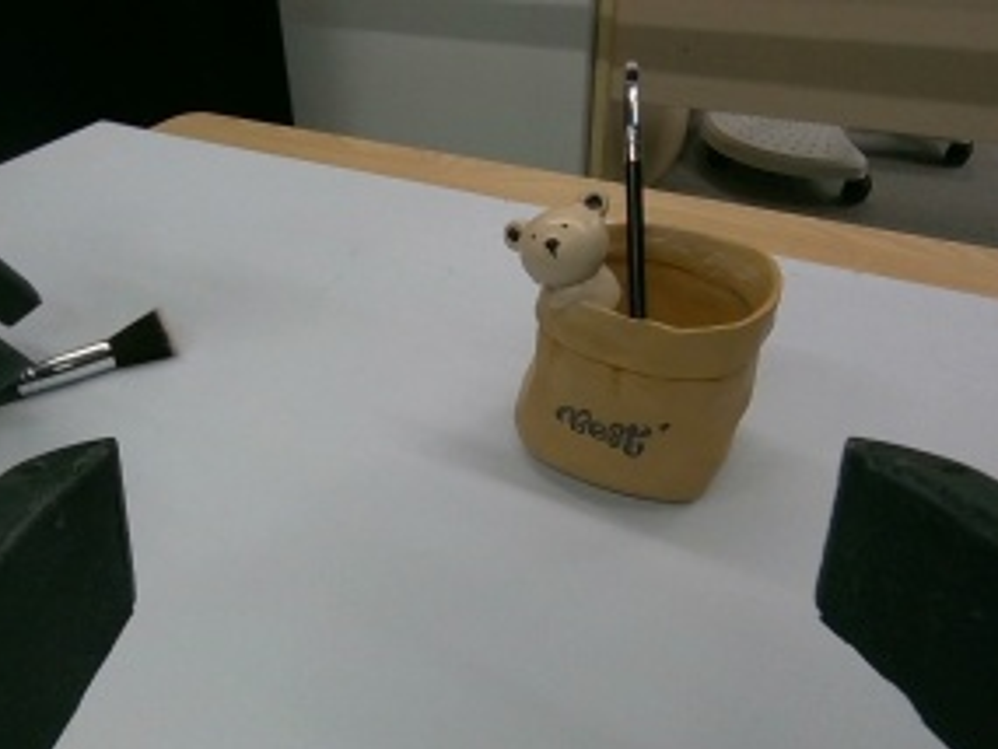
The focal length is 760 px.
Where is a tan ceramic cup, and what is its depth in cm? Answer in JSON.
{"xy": [635, 393], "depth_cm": 24.5}
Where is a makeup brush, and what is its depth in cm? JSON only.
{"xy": [141, 344], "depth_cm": 37.4}
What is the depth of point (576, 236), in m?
0.23
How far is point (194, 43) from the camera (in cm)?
151.1
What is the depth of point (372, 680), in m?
0.23
